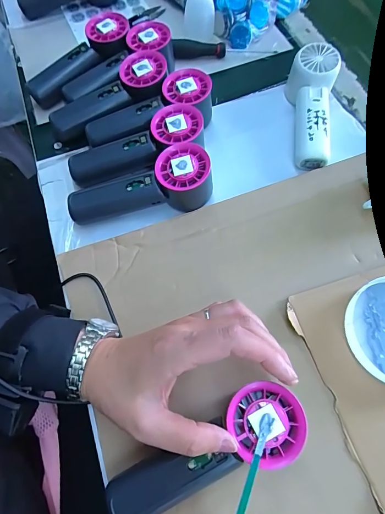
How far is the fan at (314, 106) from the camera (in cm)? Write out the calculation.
Edges: (317, 42), (301, 170)
Physical size: about 15.4 cm
Size in pixels = sqrt((317 - 301)^2 + (170 - 42)^2) = 129 px
Focal length: about 330 px
Depth = focal length * physical size / size in pixels = 330 * 15.4 / 129 = 39.4 cm
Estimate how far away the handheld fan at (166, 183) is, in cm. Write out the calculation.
Edges: (67, 197), (212, 181)
Physical size: about 15.8 cm
Size in pixels = sqrt((212 - 67)^2 + (197 - 181)^2) = 146 px
Depth = focal length * physical size / size in pixels = 330 * 15.8 / 146 = 35.7 cm
